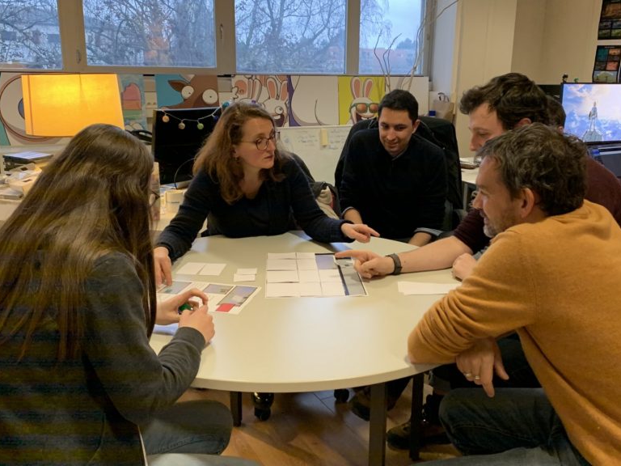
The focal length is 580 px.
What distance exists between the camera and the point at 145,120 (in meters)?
4.03

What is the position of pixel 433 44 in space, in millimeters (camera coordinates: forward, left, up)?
(5133, -1097, 1682)

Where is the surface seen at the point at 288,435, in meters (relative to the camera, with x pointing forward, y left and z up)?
(2.16, 0.08, -0.75)

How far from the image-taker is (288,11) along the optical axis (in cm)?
462

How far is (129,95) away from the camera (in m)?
3.96

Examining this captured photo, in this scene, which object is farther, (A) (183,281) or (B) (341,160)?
(B) (341,160)

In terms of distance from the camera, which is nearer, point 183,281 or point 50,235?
point 50,235

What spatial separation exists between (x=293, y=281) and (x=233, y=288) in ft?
0.58

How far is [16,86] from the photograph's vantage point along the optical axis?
12.2ft

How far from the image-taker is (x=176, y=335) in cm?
125

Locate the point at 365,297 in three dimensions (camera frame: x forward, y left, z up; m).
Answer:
(1.58, -0.15, -0.18)

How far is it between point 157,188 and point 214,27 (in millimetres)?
2351

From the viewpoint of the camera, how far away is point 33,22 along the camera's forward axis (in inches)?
152

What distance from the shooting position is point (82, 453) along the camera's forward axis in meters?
0.97

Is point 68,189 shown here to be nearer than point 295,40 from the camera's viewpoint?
Yes

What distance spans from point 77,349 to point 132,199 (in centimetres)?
27

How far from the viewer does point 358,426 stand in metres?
2.20

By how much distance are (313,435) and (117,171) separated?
1461 mm

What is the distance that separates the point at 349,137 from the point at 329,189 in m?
0.30

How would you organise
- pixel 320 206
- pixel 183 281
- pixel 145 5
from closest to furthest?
pixel 183 281 → pixel 320 206 → pixel 145 5

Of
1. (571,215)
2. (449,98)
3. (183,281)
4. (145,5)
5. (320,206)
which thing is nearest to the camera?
(571,215)

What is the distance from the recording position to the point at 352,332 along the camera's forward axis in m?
1.37

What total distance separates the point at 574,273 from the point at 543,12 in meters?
5.05
